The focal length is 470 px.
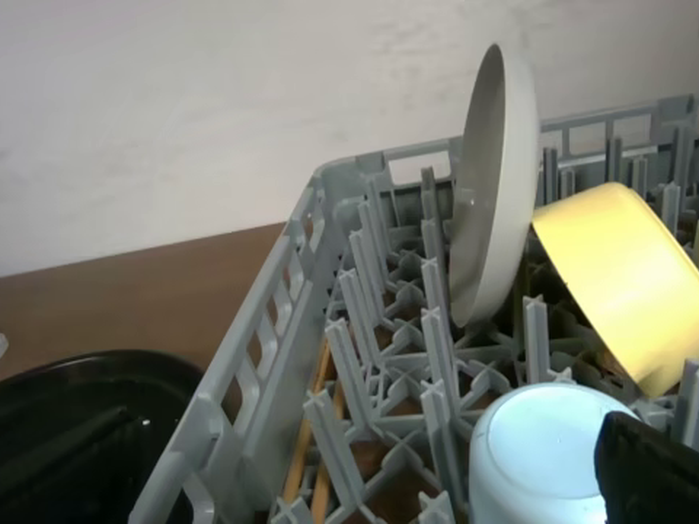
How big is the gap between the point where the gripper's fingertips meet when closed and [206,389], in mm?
154

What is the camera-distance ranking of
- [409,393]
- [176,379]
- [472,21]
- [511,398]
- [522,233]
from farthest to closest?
[472,21], [176,379], [409,393], [522,233], [511,398]

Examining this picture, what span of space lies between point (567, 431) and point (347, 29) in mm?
504

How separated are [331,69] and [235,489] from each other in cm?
46.9

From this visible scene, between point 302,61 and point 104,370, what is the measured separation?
390mm

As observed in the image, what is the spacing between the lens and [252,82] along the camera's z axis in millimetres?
569

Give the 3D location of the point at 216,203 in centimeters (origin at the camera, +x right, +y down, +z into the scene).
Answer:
(-18.1, -8.0, 65.1)

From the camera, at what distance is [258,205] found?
649 millimetres

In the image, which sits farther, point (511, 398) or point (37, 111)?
point (37, 111)

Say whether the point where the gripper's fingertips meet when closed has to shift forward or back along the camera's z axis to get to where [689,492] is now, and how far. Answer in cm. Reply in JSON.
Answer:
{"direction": "back", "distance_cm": 2.8}

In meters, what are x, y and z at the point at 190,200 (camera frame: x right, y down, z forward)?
(-0.217, -0.084, 0.652)

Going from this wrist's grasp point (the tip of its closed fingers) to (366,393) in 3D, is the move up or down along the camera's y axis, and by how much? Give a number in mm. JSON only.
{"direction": "down", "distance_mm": 47}

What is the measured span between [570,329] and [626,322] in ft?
0.368

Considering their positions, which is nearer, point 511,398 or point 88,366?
point 511,398

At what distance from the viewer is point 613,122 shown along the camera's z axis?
429 mm

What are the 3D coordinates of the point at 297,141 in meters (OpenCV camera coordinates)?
(-0.065, -0.152, 0.601)

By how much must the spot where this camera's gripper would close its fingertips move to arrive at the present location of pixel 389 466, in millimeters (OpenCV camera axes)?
(19, 78, 164)

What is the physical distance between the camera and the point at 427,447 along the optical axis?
10.60 inches

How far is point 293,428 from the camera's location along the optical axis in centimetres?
29.9

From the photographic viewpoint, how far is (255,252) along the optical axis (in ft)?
1.949

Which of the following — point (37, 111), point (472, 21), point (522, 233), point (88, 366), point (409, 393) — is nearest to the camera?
point (522, 233)

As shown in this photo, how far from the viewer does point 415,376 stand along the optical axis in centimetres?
31.7

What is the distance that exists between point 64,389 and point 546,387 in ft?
1.389

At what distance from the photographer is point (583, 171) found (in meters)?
0.458

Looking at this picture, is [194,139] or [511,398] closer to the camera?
[511,398]

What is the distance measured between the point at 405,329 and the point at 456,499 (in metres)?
0.140

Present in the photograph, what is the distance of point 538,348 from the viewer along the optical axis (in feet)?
0.801
